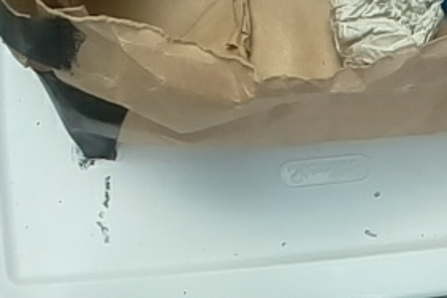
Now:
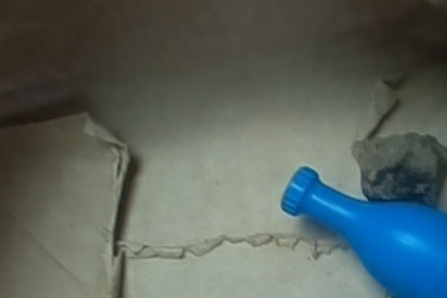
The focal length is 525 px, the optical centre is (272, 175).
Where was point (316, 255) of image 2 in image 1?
out of view
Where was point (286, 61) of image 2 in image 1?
out of view
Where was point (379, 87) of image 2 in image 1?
out of view
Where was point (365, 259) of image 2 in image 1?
out of view
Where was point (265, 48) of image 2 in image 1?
out of view
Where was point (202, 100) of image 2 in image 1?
out of view
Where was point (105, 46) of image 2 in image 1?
out of view
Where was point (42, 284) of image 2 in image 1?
out of view
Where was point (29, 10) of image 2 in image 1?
out of view
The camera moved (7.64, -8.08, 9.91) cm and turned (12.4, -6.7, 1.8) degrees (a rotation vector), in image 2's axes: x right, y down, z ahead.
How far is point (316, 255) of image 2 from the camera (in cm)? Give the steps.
Same point in image 1: out of view, so can't triangulate
Depth ≈ 19.8 cm
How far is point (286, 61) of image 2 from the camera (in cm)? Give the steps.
Same point in image 1: out of view, so can't triangulate
Depth ≈ 21.6 cm
